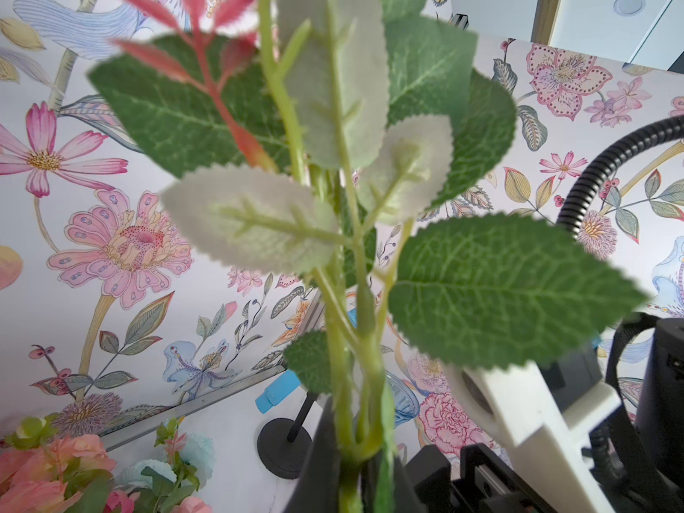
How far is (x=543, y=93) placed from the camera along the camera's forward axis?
603 mm

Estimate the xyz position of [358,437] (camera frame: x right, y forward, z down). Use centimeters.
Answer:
(0.5, 7.6, 4.4)

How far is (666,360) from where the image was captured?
0.411ft

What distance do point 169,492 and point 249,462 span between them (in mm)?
167

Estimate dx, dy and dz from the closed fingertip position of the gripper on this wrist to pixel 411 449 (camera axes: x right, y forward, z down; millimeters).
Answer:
(161, 590, 381)

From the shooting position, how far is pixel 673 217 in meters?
0.498

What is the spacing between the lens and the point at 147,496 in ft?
1.158

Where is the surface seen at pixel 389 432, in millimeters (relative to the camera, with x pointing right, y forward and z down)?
(13, 76, 43)

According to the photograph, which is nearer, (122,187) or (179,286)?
(122,187)

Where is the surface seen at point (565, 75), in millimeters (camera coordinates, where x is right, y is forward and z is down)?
(479, 586, -362)

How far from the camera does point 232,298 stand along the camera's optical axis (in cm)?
53.7

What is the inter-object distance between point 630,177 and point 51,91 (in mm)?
846

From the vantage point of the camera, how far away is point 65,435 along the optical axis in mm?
408

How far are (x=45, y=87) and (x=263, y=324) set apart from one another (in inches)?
19.69

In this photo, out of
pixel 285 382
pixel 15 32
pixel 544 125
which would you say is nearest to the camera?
pixel 15 32

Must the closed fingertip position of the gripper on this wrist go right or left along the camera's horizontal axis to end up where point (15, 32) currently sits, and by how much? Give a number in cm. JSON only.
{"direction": "left", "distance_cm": 24.3}

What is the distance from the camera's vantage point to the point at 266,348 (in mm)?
718

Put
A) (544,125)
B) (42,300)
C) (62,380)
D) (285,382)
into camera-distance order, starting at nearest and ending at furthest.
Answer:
1. (42,300)
2. (62,380)
3. (285,382)
4. (544,125)

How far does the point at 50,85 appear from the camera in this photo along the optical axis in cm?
24.3

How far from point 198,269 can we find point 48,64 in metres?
0.264

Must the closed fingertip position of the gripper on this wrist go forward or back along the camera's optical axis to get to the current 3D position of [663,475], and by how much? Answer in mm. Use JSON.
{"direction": "forward", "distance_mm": 30}

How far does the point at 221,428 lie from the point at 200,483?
12.4 cm

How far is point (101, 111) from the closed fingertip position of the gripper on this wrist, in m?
0.338

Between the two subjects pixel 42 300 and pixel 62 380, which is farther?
pixel 62 380

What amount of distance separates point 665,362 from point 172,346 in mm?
555

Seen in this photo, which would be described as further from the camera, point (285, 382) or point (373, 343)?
point (285, 382)

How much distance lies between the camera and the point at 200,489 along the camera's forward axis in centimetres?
43.6
